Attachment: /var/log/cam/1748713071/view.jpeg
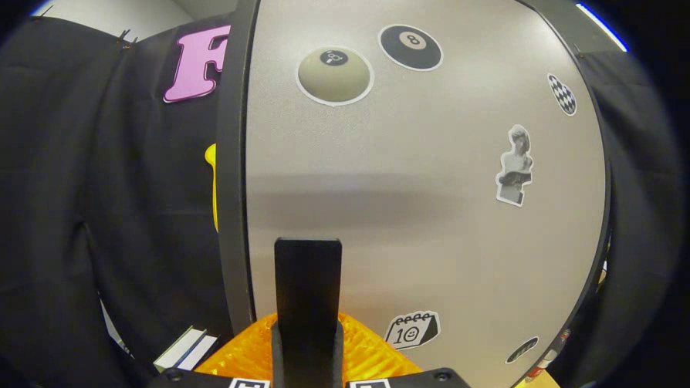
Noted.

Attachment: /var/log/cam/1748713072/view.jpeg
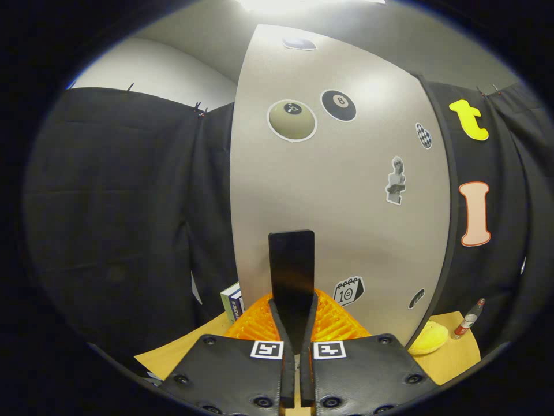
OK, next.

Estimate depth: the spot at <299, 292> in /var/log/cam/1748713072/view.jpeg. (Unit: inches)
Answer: It's roughly 4.6 inches from the lens.
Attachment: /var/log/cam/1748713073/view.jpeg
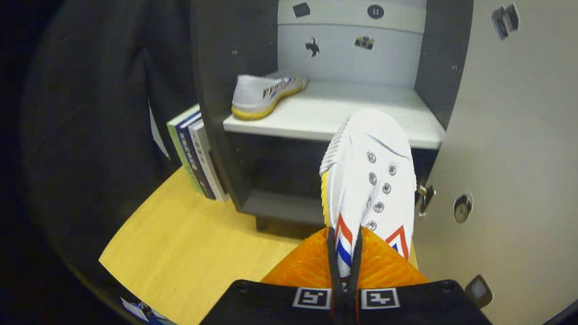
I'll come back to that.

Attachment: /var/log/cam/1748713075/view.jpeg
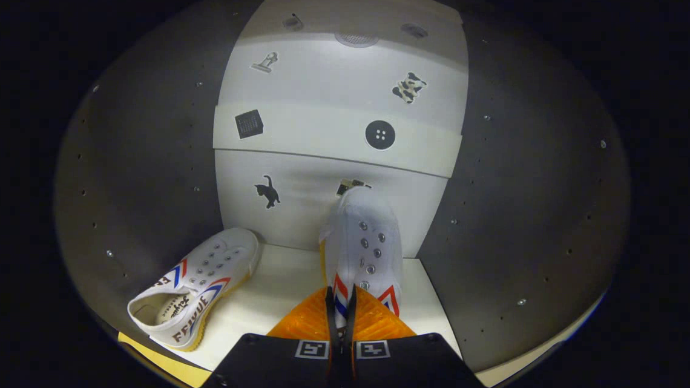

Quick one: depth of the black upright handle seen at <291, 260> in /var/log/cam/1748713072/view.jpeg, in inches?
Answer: I'd say 4.6 inches.
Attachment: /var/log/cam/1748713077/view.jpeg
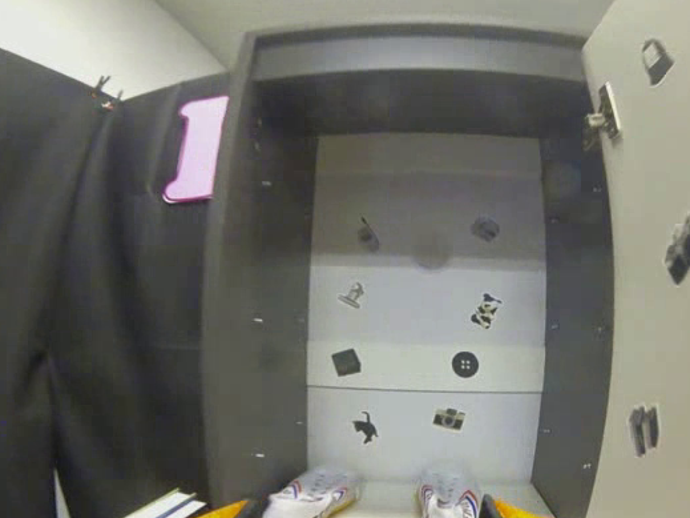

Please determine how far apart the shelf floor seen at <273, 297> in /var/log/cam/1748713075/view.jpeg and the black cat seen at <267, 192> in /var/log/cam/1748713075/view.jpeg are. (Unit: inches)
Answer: Roughly 6.3 inches.
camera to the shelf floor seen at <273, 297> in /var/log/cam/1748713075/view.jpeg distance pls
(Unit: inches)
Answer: It's roughly 7.6 inches from the lens.
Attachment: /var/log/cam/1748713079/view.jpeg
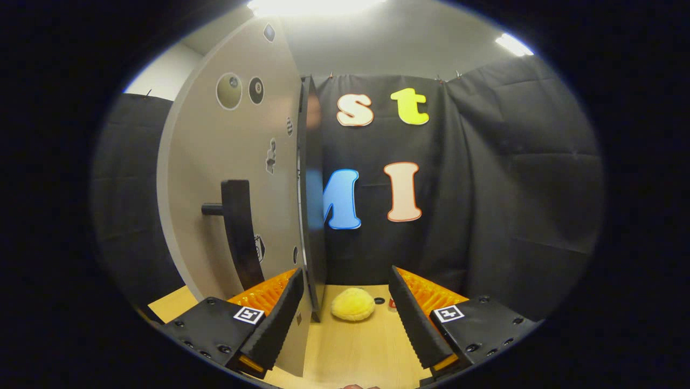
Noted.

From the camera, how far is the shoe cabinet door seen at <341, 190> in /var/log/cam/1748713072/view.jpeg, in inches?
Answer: The shoe cabinet door seen at <341, 190> in /var/log/cam/1748713072/view.jpeg sits about 6.0 inches away.
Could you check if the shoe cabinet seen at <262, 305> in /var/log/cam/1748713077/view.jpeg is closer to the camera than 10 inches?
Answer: No.
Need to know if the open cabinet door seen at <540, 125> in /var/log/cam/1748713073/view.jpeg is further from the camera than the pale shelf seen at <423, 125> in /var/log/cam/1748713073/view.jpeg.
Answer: No.
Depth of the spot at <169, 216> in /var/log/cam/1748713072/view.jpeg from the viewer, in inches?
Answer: Estimated at 34.6 inches.
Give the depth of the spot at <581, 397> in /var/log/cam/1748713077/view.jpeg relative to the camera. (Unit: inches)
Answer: 15.9 inches, roughly.
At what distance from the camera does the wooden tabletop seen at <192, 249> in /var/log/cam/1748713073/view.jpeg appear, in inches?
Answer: Around 18.6 inches.
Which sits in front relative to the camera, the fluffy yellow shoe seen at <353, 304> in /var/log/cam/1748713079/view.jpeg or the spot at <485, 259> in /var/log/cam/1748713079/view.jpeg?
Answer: That's the fluffy yellow shoe seen at <353, 304> in /var/log/cam/1748713079/view.jpeg.
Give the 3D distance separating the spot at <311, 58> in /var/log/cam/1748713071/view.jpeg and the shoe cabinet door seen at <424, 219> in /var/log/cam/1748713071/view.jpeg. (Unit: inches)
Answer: Around 5.3 inches.
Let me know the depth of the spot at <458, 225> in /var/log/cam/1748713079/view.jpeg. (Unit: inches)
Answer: Depth: 31.4 inches.
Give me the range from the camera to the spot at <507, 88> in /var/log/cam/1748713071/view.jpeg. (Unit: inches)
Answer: 5.8 inches, roughly.
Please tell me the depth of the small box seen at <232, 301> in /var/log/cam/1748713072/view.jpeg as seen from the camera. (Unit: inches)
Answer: Close to 21.4 inches.
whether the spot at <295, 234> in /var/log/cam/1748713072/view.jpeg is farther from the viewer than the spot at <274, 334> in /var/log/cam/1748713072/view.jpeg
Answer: Yes.
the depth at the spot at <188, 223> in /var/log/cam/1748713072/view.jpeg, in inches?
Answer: Its depth is about 37.2 inches.
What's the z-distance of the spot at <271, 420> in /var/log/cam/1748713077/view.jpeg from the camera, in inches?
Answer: Its depth is about 18.4 inches.
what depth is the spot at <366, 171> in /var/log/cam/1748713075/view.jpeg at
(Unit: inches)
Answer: It's 10.0 inches away.
